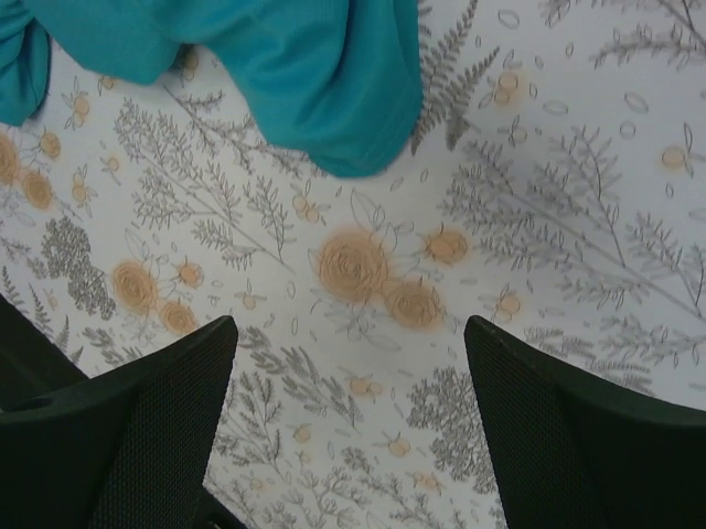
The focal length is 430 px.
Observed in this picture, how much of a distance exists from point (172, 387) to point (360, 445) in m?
0.21

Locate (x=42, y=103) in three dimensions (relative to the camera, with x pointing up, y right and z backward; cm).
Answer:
(11.5, -21.6, -29.7)

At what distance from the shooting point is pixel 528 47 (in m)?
0.19

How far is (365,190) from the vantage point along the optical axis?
0.778ft

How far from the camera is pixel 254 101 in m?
0.21

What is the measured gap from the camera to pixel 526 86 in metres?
0.20

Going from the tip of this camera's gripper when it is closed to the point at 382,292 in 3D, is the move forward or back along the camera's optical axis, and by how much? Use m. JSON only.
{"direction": "forward", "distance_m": 0.101}

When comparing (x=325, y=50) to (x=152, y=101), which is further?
(x=152, y=101)

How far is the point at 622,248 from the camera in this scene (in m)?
0.20

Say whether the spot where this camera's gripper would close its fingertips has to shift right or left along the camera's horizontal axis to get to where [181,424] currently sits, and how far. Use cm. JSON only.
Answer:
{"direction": "left", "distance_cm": 4.0}

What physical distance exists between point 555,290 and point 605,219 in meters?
0.04

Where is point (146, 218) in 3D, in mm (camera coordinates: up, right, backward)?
(35, -141, -294)

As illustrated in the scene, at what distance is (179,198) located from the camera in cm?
28.0

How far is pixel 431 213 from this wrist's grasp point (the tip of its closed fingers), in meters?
0.10

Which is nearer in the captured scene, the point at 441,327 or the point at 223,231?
the point at 441,327

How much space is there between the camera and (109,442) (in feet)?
0.24

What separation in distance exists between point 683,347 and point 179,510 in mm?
226

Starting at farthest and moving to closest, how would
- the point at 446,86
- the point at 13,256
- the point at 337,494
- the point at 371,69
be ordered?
the point at 13,256
the point at 337,494
the point at 446,86
the point at 371,69

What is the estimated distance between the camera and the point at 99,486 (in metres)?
0.07

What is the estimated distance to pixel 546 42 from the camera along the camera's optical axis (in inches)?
7.51

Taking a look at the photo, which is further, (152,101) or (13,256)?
(13,256)

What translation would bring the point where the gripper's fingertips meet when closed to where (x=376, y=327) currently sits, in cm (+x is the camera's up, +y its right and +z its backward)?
(-1.6, 1.5, -10.8)

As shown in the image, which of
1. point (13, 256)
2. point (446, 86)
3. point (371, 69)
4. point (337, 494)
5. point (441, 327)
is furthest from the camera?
point (13, 256)

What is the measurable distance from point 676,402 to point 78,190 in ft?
1.28

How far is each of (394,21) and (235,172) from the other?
0.13m

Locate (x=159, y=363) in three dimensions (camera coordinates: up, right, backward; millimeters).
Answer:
(-22, -45, -100)

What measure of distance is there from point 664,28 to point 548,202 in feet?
0.27
